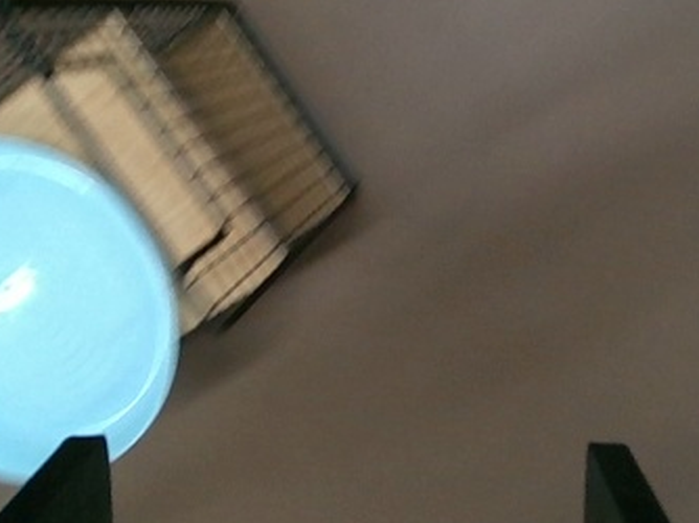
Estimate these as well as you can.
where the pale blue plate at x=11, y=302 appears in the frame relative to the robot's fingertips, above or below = above
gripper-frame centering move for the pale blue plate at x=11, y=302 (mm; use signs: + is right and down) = -187, 37
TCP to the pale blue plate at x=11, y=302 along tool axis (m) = 0.239
